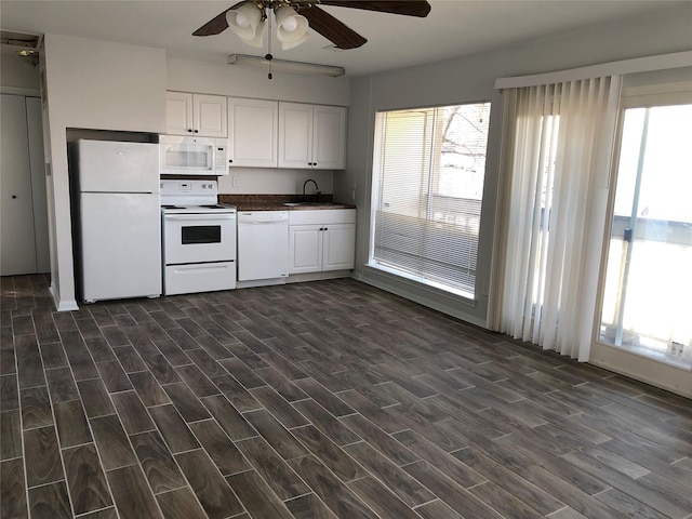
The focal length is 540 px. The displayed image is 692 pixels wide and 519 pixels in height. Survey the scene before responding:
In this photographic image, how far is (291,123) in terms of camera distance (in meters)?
6.50

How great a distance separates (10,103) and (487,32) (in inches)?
207

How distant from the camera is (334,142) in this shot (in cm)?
682

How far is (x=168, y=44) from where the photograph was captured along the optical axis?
16.4 feet

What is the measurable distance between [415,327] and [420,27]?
2.54 metres

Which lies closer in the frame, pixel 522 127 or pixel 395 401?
pixel 395 401

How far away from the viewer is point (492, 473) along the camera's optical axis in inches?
103

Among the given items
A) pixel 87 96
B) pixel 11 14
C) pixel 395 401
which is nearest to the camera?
pixel 395 401

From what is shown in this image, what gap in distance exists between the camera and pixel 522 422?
316 centimetres

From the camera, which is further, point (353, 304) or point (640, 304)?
point (353, 304)

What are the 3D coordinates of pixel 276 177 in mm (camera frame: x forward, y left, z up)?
(6855, 893, 1045)

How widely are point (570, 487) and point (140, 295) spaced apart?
4.39 m

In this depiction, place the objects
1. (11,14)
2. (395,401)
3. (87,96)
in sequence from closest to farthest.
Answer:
(395,401), (11,14), (87,96)

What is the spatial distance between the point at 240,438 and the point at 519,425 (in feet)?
5.23

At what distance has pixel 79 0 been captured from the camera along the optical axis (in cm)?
369

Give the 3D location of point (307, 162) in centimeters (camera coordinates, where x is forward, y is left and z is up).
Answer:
(668, 48, 121)

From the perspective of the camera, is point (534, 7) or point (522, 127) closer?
point (534, 7)

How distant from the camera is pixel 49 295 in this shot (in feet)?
18.2

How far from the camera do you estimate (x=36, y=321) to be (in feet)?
15.4

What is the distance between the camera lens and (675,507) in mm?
2404

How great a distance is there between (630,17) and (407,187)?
281 cm

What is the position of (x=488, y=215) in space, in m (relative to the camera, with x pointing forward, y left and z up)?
(4.91, -1.30, 0.40)

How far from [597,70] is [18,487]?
427cm
